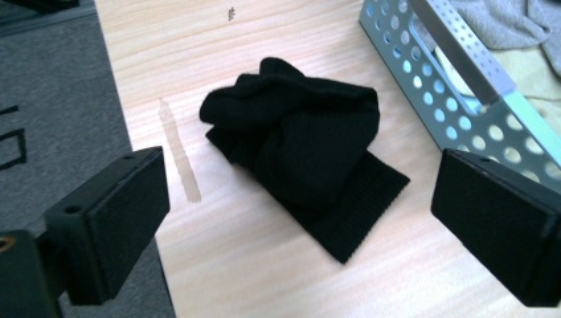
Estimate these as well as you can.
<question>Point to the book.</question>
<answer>Not in frame</answer>
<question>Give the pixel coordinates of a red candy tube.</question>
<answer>Not in view</answer>
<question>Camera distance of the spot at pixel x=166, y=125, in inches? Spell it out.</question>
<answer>Nine inches</answer>
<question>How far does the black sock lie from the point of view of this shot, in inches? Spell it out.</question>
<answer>Seven inches</answer>
